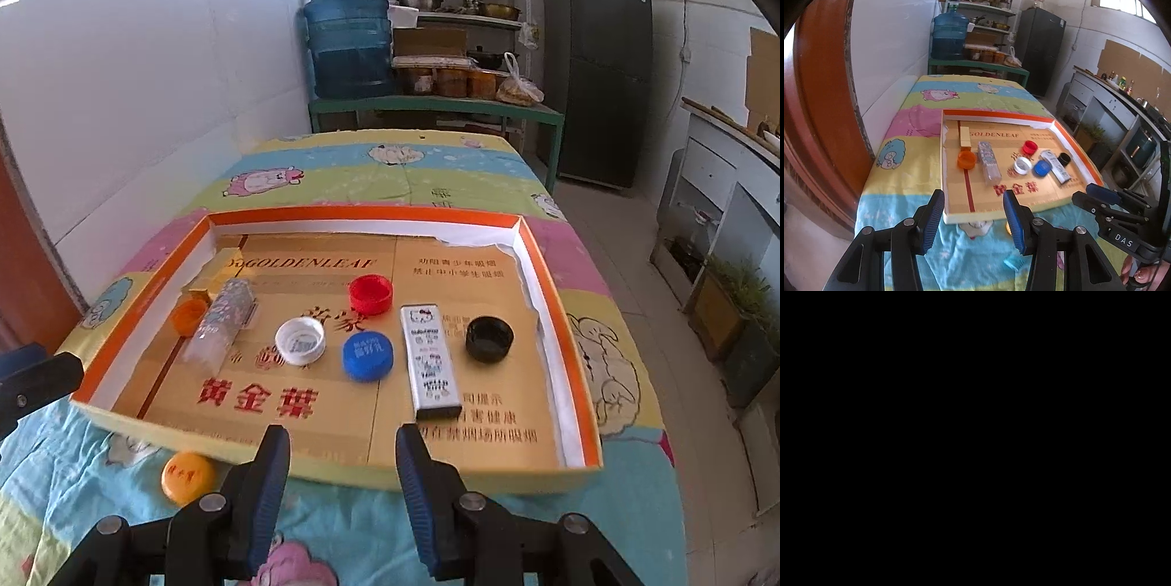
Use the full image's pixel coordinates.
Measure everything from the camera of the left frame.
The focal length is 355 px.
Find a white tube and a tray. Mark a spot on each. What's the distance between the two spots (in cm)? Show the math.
White tube: pixel (429, 368), depth ≈ 19.3 cm
Tray: pixel (574, 377), depth ≈ 16.3 cm
Offset across the image ≈ 7.8 cm
Depth offset = 19.3 − 16.3 = 3.0 cm
Distance = √(offset across the image² + depth offset²) = √(7.8² + 3.0²) = 8.4 cm
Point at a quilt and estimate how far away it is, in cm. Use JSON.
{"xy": [406, 169], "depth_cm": 43.8}
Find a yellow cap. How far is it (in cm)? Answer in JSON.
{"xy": [188, 477], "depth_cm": 16.3}
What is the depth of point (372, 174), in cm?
43.4
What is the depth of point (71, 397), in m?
0.17
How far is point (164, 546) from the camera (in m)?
0.06
